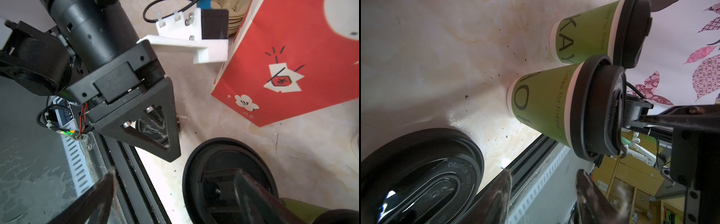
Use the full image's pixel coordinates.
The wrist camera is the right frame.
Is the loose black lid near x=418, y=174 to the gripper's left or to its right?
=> Left
